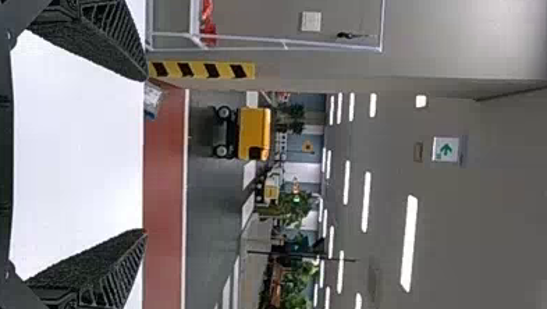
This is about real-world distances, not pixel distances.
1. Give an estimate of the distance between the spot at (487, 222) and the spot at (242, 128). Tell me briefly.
About 9.5 feet apart.
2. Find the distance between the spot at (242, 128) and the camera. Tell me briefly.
The depth is 13.6 feet.
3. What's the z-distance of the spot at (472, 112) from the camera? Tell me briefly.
It's roughly 9.1 feet from the lens.
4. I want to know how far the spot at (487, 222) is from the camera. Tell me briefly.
8.2 feet.
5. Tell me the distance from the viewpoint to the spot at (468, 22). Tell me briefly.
About 6.3 feet from the camera.
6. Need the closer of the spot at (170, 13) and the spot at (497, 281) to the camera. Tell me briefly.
I'd say the spot at (170, 13).
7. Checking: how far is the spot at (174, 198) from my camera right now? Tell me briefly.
Depth: 9.6 feet.
